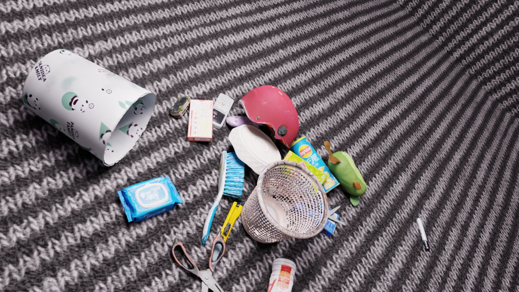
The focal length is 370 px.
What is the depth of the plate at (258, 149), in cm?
121.3
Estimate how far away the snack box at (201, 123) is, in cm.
121.4
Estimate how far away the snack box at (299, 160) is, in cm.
126.5
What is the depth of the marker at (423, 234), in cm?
143.3
